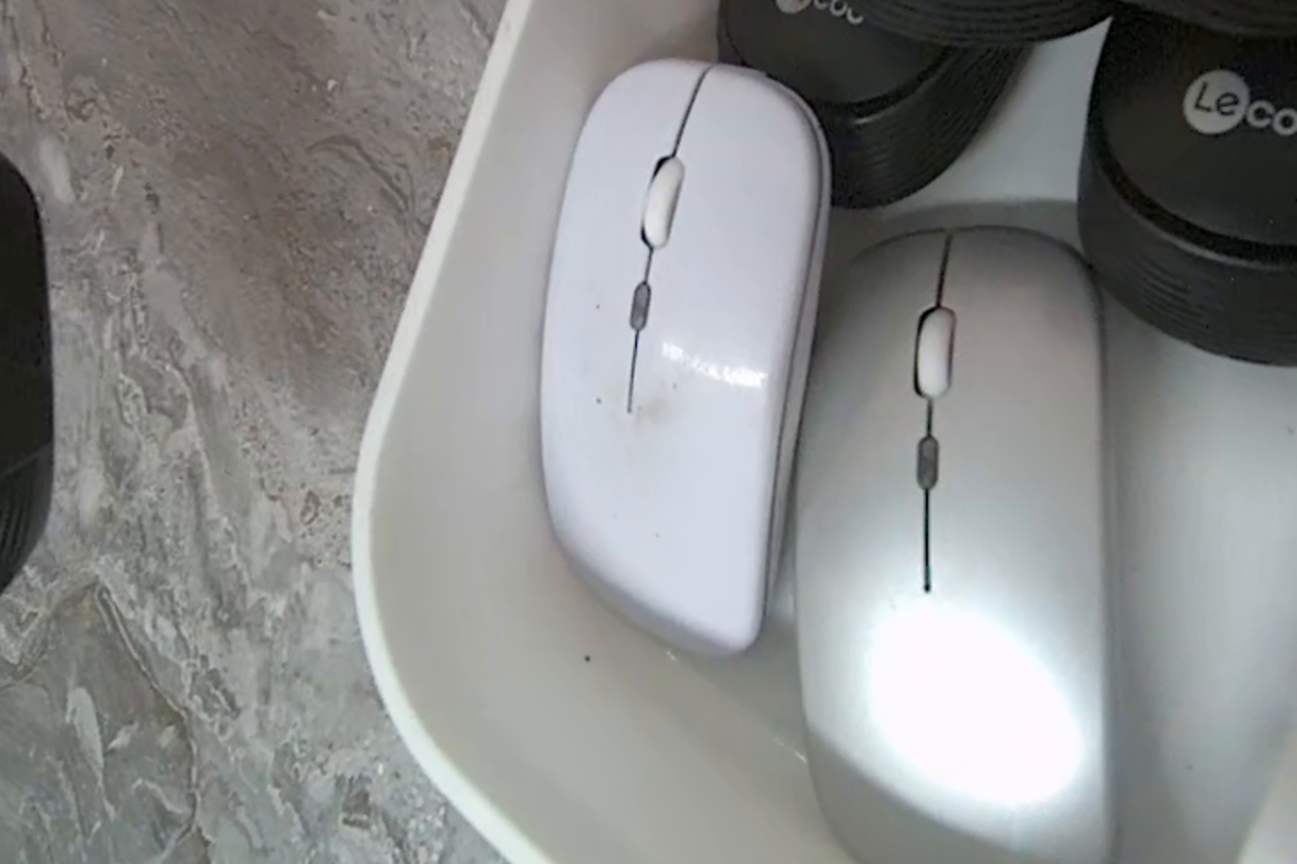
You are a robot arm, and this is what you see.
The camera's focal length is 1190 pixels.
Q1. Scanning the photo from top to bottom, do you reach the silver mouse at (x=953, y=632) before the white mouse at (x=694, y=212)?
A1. no

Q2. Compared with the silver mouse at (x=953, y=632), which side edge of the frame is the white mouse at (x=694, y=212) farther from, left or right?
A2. right

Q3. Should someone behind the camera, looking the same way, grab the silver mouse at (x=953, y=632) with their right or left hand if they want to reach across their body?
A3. left

